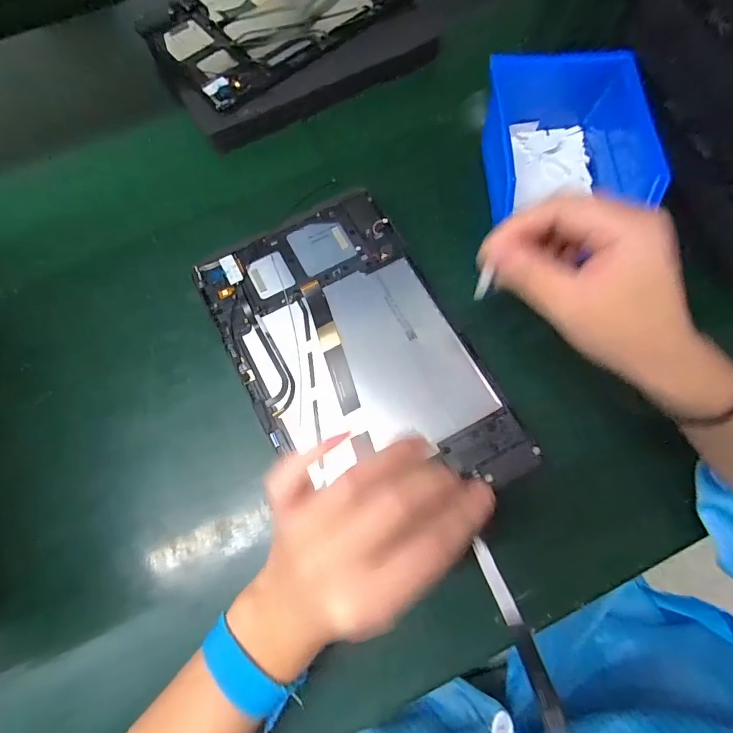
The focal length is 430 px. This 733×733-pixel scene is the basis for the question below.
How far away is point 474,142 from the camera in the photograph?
366 mm

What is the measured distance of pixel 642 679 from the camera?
0.32m

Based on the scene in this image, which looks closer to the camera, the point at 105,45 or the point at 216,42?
the point at 216,42

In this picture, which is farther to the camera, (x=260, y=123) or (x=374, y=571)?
(x=260, y=123)

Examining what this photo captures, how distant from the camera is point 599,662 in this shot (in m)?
0.33

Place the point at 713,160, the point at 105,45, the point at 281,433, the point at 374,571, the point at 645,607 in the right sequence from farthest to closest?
the point at 105,45 → the point at 645,607 → the point at 713,160 → the point at 281,433 → the point at 374,571

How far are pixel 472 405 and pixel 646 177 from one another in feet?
0.67

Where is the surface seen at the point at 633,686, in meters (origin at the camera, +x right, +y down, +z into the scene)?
(0.198, 0.237, 0.317)

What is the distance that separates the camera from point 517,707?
27.1 cm

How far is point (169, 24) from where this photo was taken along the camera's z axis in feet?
1.36

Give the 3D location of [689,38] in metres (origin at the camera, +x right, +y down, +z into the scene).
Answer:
(0.228, -0.232, 0.303)

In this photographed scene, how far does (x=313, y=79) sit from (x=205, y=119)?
0.11 meters

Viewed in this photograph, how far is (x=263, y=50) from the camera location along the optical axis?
403 mm

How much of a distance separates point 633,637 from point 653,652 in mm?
16

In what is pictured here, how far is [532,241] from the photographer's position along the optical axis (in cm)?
21.6

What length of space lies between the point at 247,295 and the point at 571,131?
311 millimetres

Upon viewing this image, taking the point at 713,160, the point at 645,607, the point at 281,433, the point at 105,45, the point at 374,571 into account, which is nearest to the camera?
the point at 374,571

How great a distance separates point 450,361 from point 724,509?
0.600 ft

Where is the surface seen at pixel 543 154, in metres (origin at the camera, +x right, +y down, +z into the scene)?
(0.151, -0.181, 0.364)

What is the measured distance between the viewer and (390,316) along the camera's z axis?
0.995 feet

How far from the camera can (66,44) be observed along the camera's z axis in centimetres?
55.8

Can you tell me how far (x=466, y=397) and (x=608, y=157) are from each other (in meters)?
0.23
